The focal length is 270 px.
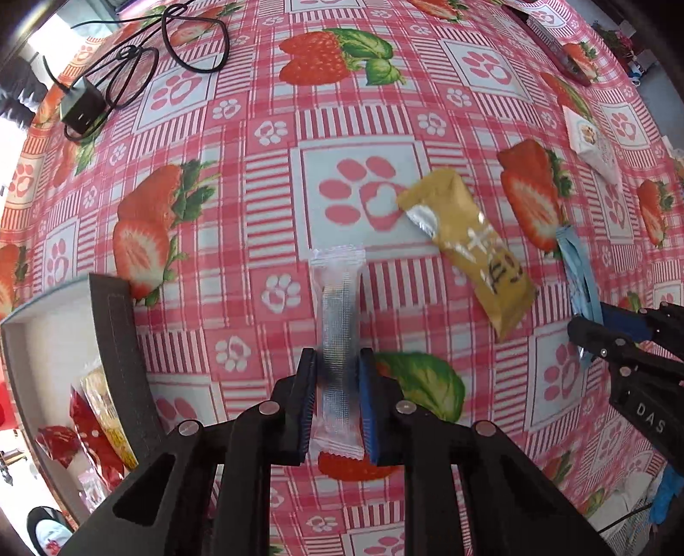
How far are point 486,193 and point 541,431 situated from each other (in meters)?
0.175

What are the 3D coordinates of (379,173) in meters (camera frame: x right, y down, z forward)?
(0.021, -0.058, 0.139)

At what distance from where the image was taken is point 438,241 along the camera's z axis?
0.433 ft

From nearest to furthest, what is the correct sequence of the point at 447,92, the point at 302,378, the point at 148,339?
the point at 302,378 → the point at 148,339 → the point at 447,92

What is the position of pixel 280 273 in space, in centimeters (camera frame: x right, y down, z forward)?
(-3.1, -0.2, 13.3)

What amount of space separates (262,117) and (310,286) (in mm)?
111

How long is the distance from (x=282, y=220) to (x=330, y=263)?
0.036 m

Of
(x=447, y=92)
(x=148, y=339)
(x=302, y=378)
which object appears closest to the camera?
(x=302, y=378)

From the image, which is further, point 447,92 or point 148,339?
point 447,92

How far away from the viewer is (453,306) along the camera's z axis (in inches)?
5.31

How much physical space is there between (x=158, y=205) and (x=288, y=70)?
0.423 feet

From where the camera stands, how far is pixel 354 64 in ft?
0.480

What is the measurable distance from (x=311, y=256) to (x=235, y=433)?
9.2 centimetres

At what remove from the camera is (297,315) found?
0.431 ft

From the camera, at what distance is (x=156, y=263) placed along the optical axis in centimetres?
13.1

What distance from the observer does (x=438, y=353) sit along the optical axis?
0.133 metres

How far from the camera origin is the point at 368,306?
0.437ft

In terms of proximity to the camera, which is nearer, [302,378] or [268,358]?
[302,378]

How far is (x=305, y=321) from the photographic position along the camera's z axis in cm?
13.1

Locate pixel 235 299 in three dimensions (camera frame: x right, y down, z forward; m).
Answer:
(-0.055, 0.011, 0.131)

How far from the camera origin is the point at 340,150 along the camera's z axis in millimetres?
140

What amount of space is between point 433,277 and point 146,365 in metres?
0.177
